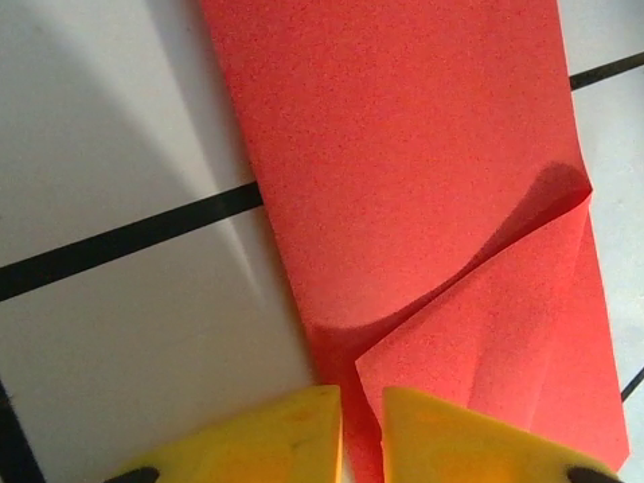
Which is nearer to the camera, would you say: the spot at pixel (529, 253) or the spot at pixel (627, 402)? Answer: the spot at pixel (529, 253)
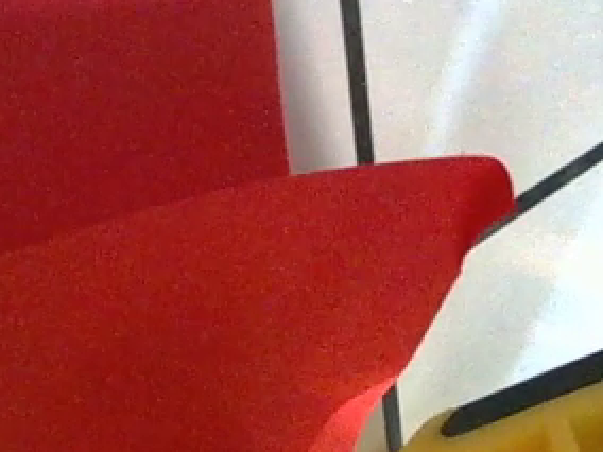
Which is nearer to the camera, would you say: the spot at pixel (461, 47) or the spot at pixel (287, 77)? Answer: the spot at pixel (287, 77)
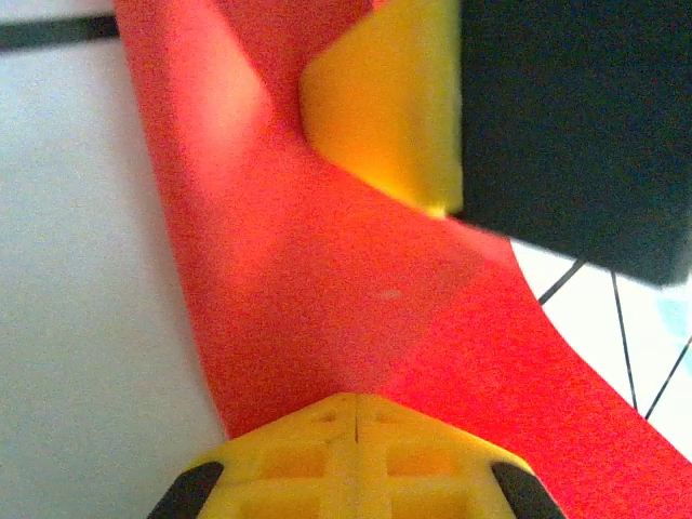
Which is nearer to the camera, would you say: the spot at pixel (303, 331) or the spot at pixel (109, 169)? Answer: the spot at pixel (109, 169)
